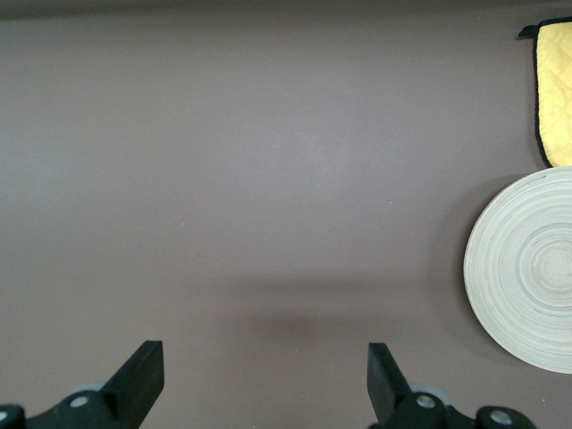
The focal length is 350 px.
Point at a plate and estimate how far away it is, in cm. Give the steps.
Pixel: (519, 248)
Opposite edges: (517, 180), (517, 357)
Span in the image = 357 - 180 = 177 px
True span ≈ 26.3 cm
Depth = focal length × true span / span in the image = 350 × 26.3 / 177 = 52.0 cm
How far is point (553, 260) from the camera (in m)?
0.516
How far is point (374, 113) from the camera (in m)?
0.540
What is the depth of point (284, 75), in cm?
55.1
